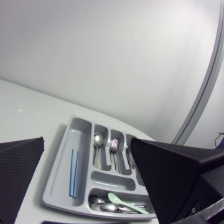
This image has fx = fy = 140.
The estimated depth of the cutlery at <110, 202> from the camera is 0.28 m.
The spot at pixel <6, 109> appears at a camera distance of 0.44 m.
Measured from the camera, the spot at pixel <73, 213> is 0.24 m away.
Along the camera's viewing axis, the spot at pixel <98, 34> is 0.66 m out.
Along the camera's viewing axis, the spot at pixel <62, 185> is 0.29 m out.
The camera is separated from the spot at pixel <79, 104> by 0.80 m.
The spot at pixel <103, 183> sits 0.34 m from the camera.
